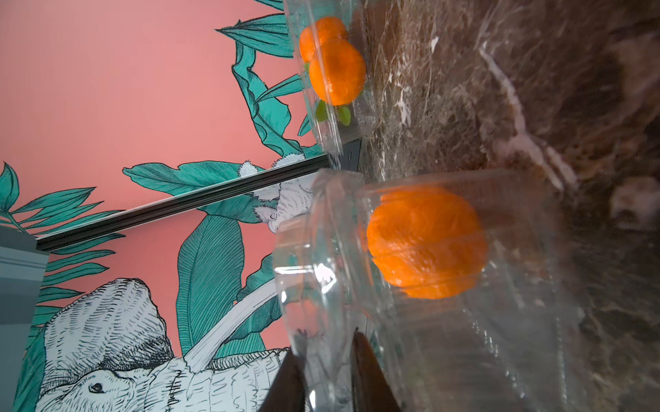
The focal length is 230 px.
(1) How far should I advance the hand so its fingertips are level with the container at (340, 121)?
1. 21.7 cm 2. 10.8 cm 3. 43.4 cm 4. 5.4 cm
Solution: 1
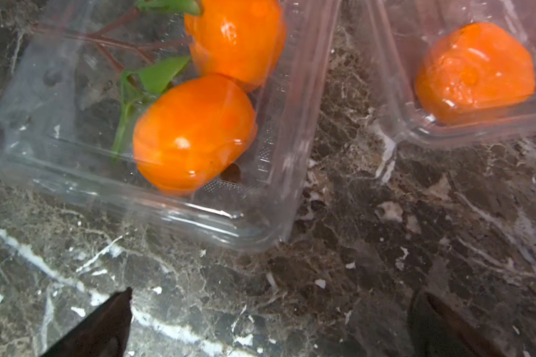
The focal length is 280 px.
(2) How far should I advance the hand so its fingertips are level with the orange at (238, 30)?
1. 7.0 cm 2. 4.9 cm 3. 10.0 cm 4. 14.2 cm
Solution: 3
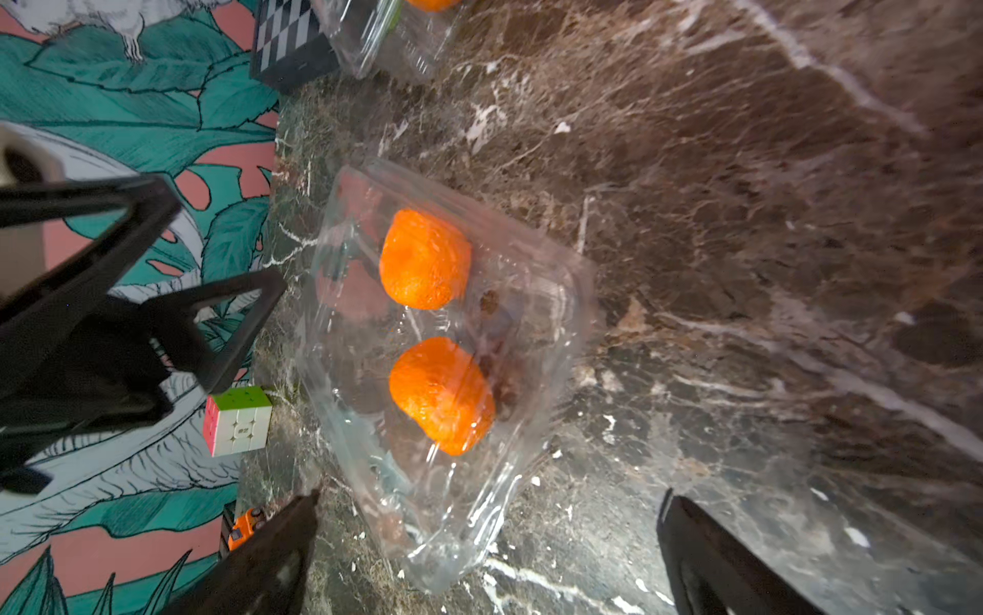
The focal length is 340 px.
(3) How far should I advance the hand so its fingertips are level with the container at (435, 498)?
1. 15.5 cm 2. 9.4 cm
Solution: 2
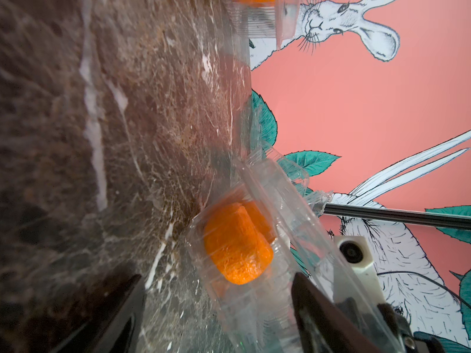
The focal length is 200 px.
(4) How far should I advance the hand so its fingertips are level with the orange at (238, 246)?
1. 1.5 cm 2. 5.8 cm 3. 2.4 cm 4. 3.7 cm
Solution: 4
